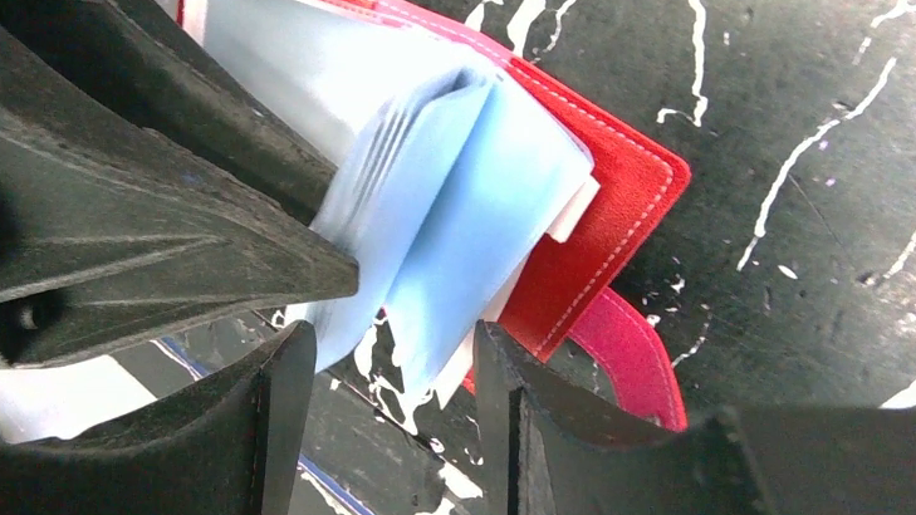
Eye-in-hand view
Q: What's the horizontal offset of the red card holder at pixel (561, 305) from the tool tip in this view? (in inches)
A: 2.0 in to the right
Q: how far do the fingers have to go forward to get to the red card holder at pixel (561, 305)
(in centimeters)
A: approximately 1.3 cm
